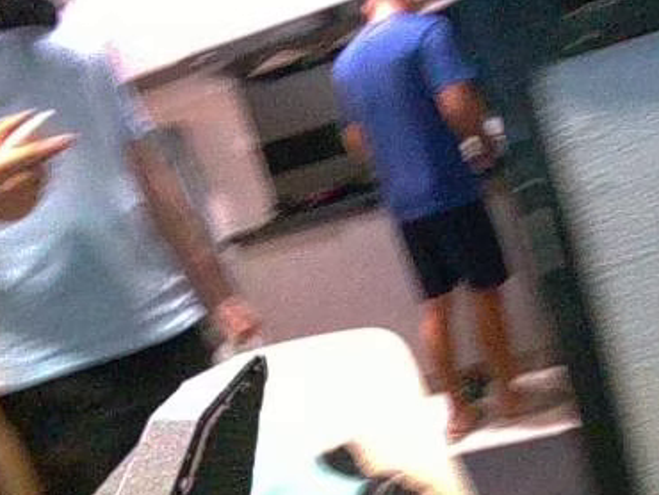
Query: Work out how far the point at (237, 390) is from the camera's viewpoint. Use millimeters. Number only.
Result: 98
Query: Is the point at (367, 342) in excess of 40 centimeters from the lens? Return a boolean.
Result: True
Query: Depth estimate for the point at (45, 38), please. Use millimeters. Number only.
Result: 1161
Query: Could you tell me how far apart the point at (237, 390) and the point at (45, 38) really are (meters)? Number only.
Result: 1.187
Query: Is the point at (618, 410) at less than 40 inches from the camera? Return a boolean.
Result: True
